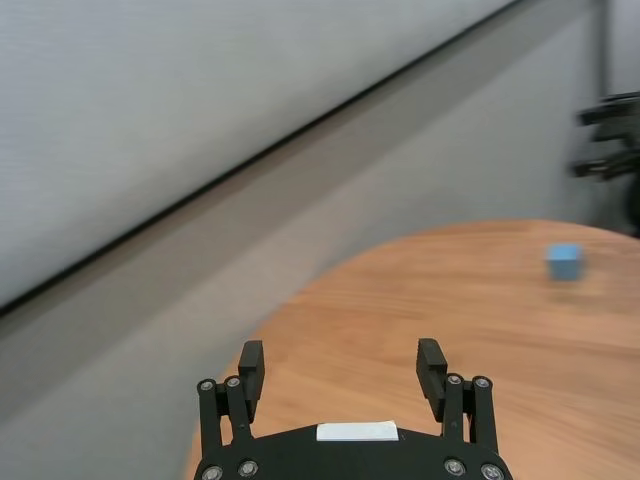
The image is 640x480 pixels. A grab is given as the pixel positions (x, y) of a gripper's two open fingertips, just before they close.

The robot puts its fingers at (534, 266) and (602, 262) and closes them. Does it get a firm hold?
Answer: Yes

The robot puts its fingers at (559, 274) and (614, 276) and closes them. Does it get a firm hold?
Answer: No

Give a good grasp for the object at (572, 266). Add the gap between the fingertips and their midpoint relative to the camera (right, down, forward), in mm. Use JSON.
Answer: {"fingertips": [[542, 268], [593, 268]], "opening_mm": 52, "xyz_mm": [293, 28, 453]}

